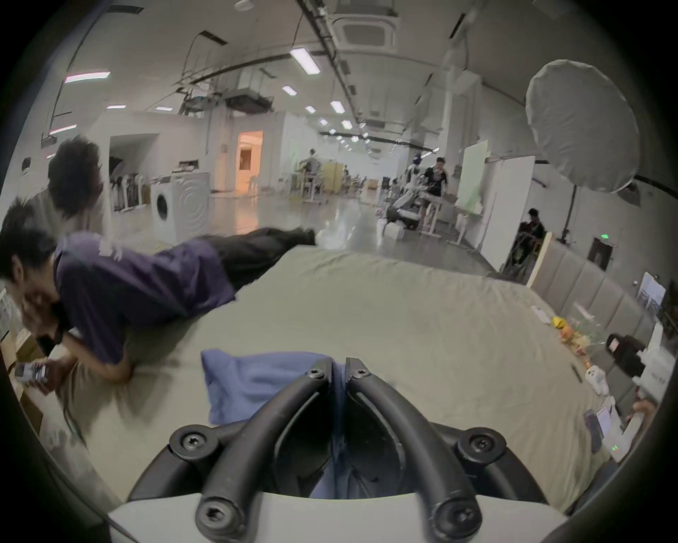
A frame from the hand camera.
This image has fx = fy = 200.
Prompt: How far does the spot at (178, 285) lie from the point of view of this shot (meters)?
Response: 0.419 meters

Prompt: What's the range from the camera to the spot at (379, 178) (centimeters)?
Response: 641.8 centimeters

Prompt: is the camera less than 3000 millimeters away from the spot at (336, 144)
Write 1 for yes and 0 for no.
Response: 0

